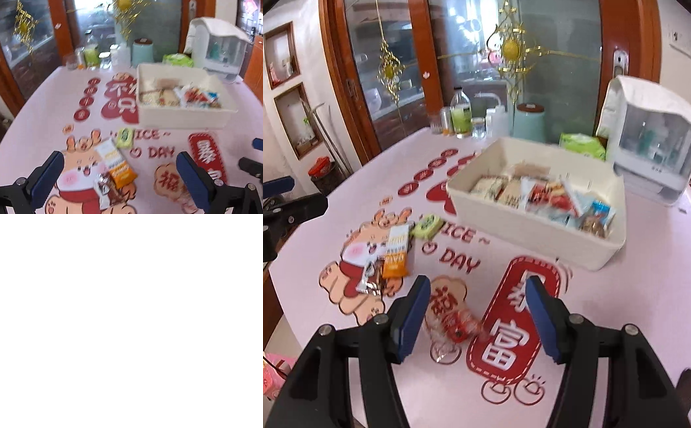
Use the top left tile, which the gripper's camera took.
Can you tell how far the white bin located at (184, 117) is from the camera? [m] I'd say 0.339 m.
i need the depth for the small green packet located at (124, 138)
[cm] Approximately 33.9 cm.
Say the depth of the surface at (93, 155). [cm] It's about 31.6 cm away.
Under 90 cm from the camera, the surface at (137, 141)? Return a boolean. true
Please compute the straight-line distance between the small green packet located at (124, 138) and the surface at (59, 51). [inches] Close to 25.0 in.
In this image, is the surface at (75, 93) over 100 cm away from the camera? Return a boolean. false
